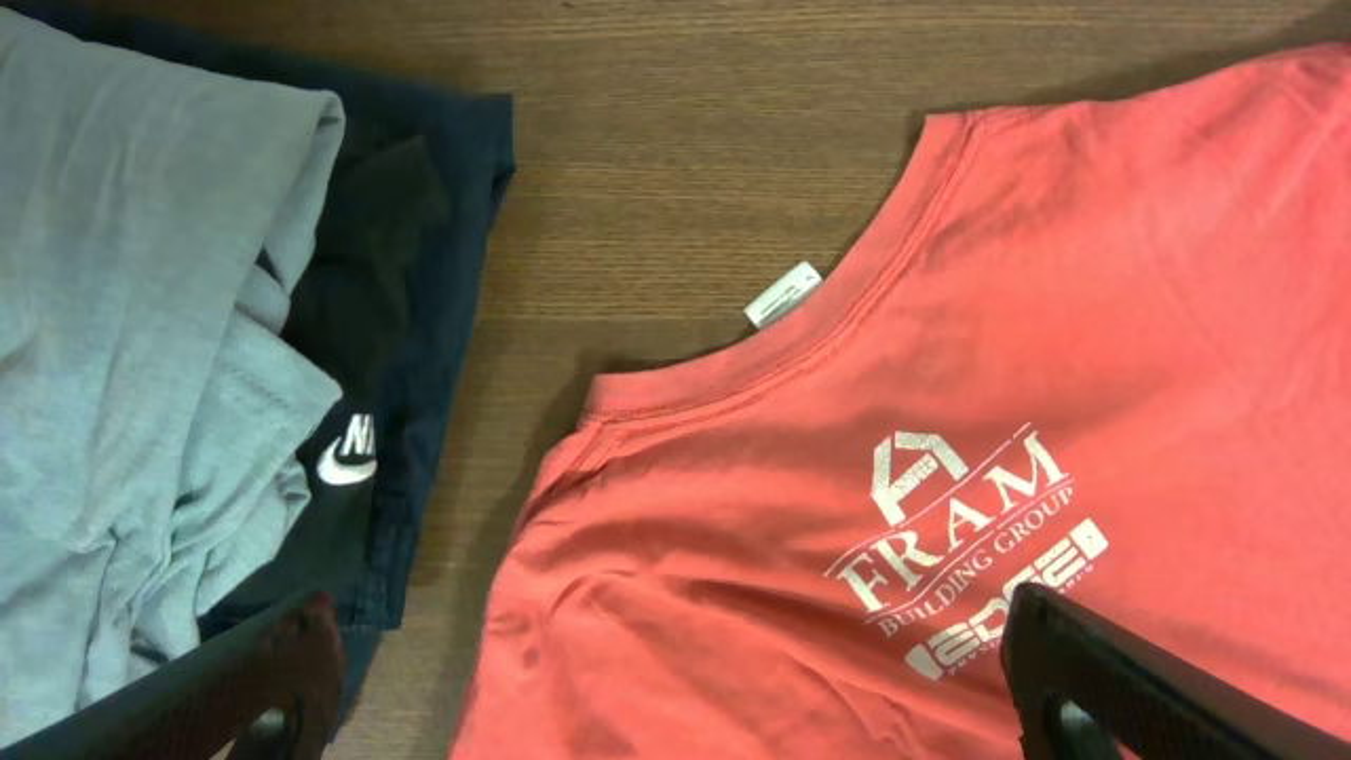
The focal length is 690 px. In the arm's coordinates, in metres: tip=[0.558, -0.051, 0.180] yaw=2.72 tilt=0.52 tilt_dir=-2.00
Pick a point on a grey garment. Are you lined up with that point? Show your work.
Grey garment: pixel (165, 159)
Going straight down, the gripper lands at: (669, 492)
Gap right in the picture ≈ -0.147 m
Gap up in the picture ≈ 0.102 m
Picture right, in the arm's axes = (cos(yaw), sin(yaw)) = (cos(2.72), sin(2.72)) = (-0.912, 0.409)
Picture up, in the arm's axes = (-sin(yaw), cos(yaw)) = (-0.409, -0.912)
Move = gap right × picture right + gap up × picture up = -0.147 × (-0.912, 0.409) + 0.102 × (-0.409, -0.912) = (0.092, -0.153) m
Goal = tip + move = (0.558, -0.051) + (0.092, -0.153) = (0.650, -0.204) m
Distance to move = √(0.092² + (-0.153)²) = 0.179 m
Lined up (within 0.02 m)? 0.179 ≥ 0.02, so no
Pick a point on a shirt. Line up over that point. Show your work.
Shirt: pixel (1039, 408)
Going straight down, the gripper lands at: (669, 492)
Gap right in the picture ≈ 0.152 m
Gap up in the picture ≈ 0.035 m
Picture right, in the arm's axes = (cos(yaw), sin(yaw)) = (cos(2.72), sin(2.72)) = (-0.912, 0.409)
Picture up, in the arm's axes = (-sin(yaw), cos(yaw)) = (-0.409, -0.912)
Move = gap right × picture right + gap up × picture up = 0.152 × (-0.912, 0.409) + 0.035 × (-0.409, -0.912) = (-0.153, 0.030) m
Goal = tip + move = (0.558, -0.051) + (-0.153, 0.030) = (0.405, -0.021) m
Distance to move = √((-0.153)² + 0.030²) = 0.156 m
Lined up before the move (within 0.02 m)? 0.156 ≥ 0.02, so no
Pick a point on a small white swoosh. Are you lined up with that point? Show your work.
Small white swoosh: pixel (340, 473)
Going straight down, the gripper lands at: (669, 492)
Gap right in the picture ≈ -0.113 m
Gap up in the picture ≈ 0.008 m
Picture right, in the arm's axes = (cos(yaw), sin(yaw)) = (cos(2.72), sin(2.72)) = (-0.912, 0.409)
Picture up, in the arm's axes = (-sin(yaw), cos(yaw)) = (-0.409, -0.912)
Move = gap right × picture right + gap up × picture up = -0.113 × (-0.912, 0.409) + 0.008 × (-0.409, -0.912) = (0.100, -0.054) m
Goal = tip + move = (0.558, -0.051) + (0.100, -0.054) = (0.658, -0.105) m
Distance to move = √(0.100² + (-0.054)²) = 0.114 m
Lined up (within 0.02 m)? 0.114 ≥ 0.02, so no
